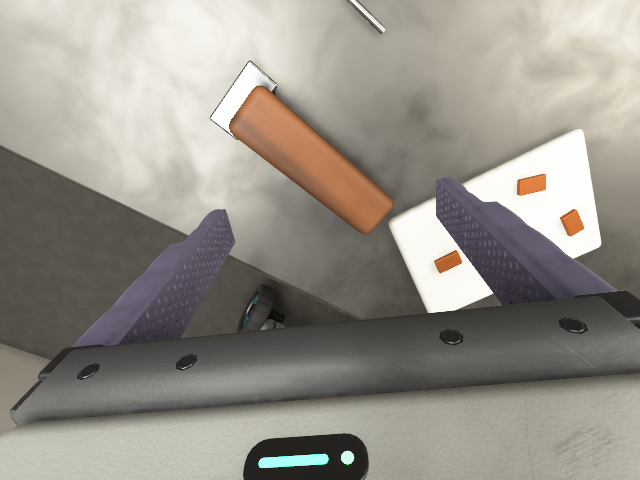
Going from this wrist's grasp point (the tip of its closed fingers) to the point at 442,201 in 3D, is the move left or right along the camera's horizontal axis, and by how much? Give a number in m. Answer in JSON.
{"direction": "right", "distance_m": 0.062}

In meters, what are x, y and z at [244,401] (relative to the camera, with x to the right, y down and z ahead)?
(-0.015, 0.032, 0.065)

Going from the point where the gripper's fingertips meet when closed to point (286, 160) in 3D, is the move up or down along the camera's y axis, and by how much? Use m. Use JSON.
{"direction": "up", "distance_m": 0.048}

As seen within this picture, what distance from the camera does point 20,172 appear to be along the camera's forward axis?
1.059 meters

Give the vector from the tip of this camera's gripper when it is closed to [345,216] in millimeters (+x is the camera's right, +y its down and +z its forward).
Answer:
(17, -4, 99)

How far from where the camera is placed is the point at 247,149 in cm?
30.7

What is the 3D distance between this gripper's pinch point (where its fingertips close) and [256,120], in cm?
10.6

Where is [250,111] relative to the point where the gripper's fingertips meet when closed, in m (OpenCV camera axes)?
(-0.060, -0.081, 0.046)

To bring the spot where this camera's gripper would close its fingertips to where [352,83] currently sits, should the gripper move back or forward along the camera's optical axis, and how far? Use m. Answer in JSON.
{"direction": "forward", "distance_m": 0.083}

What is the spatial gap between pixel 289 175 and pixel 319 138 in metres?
0.039

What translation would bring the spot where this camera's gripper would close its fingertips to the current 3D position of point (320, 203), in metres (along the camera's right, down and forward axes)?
(-0.006, -0.019, 0.124)

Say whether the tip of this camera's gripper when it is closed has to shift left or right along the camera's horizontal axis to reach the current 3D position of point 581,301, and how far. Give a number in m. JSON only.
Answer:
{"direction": "right", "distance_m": 0.051}

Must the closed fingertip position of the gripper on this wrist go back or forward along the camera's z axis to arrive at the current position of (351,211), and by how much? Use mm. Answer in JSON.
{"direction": "forward", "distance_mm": 96}

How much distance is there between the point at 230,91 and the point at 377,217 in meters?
0.168

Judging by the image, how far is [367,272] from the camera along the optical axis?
0.367 metres

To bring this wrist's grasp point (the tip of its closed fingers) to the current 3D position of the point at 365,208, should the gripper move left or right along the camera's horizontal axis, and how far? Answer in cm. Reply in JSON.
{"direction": "right", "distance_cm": 3.5}

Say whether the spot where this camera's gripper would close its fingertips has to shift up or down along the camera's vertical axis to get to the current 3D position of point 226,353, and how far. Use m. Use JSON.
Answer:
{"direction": "down", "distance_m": 0.043}

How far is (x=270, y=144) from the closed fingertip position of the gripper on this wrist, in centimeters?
9.6

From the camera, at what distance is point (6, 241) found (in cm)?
114.5

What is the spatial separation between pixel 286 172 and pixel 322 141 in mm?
39
